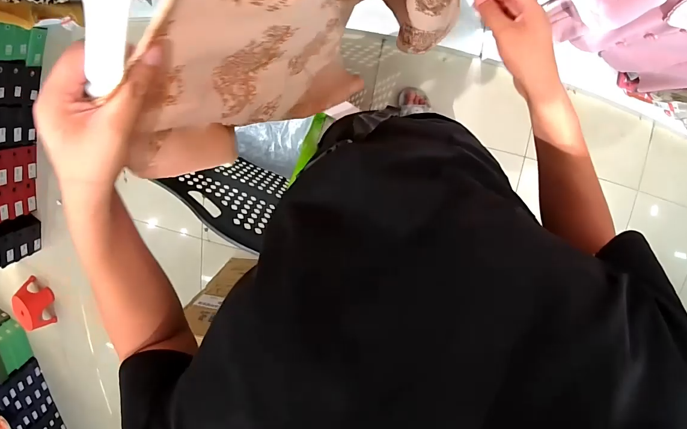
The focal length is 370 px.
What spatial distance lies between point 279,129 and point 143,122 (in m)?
1.032

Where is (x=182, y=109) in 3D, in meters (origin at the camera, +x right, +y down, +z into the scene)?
(-0.134, -0.087, 0.281)

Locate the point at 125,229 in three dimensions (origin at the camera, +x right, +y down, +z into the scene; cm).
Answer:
(-18.4, 1.5, 27.5)

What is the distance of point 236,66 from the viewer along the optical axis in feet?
1.085

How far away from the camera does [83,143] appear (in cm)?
18.9

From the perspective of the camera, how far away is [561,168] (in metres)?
0.336

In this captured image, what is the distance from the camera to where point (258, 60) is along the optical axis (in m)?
0.360

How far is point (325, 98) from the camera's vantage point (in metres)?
0.626

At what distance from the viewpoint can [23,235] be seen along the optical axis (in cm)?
149.5

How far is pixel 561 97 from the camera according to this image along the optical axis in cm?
30.5

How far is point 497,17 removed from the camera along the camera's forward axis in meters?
0.305

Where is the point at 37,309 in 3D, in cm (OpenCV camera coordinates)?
(-193.6, 63.9, 170.3)

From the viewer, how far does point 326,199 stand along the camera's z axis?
29.8 centimetres
